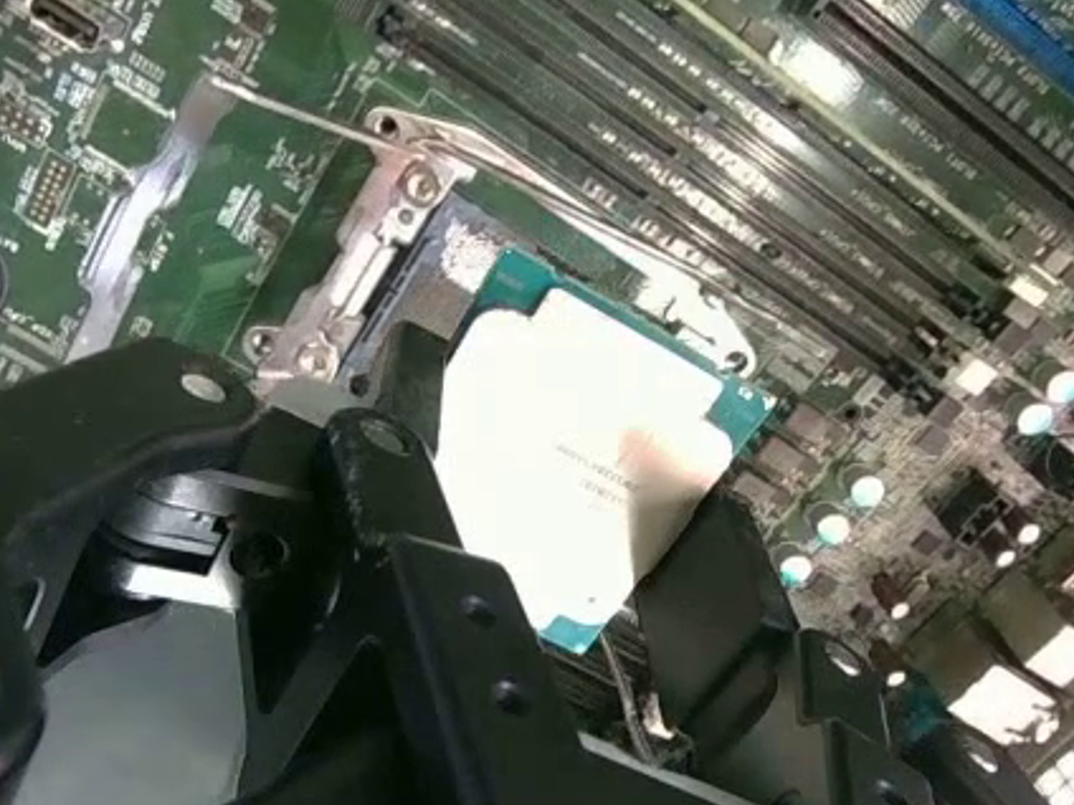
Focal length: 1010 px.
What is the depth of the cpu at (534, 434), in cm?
15.3
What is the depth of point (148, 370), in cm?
10.2
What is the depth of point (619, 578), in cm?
15.5
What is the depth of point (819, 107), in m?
0.208
